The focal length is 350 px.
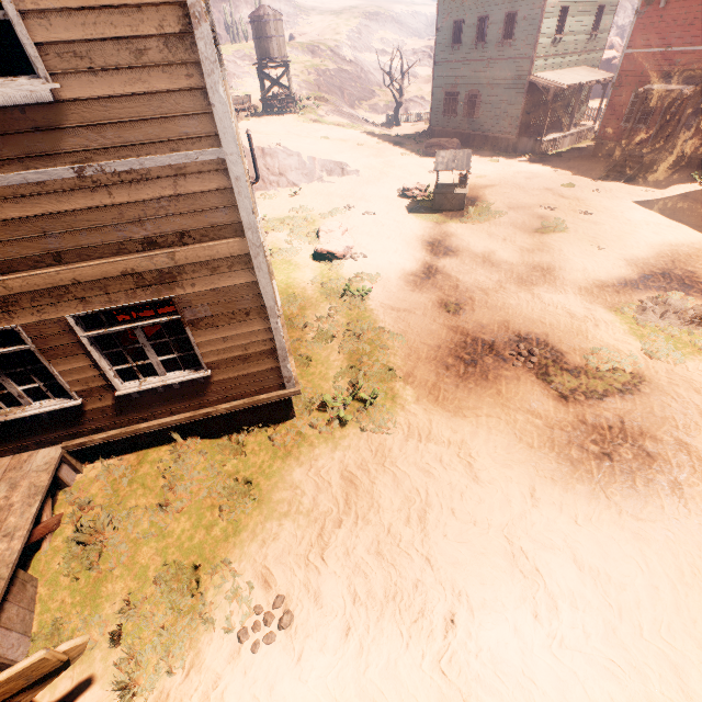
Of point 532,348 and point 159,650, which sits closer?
point 159,650

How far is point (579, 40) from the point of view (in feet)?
72.7

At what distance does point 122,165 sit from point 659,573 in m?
8.65

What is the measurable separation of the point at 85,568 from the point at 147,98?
6266mm

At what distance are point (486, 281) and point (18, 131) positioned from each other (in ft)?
35.7

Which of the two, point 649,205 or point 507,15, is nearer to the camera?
point 649,205

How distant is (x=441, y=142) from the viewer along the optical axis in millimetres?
24297

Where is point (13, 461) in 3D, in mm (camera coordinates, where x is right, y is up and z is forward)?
(-5604, -1832, 5832)

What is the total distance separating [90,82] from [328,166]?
19655 millimetres

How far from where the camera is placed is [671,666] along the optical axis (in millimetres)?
4184

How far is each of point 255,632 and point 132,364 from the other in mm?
4237

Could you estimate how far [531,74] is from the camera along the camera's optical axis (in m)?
21.2

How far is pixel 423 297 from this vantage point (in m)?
10.7

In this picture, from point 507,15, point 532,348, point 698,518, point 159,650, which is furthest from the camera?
point 507,15

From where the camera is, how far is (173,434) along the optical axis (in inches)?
255

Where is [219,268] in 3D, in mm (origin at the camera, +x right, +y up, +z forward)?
(-1841, 1163, 4930)

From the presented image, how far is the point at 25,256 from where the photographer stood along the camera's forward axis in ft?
13.8

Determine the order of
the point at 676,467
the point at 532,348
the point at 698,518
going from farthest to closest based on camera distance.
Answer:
the point at 532,348, the point at 676,467, the point at 698,518

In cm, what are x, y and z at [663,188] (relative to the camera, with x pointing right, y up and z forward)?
(1434, 748, 1612)

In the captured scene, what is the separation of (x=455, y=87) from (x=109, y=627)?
107ft

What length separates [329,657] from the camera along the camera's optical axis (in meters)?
4.43

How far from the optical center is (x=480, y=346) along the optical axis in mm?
8852

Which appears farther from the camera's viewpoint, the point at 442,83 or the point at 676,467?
the point at 442,83
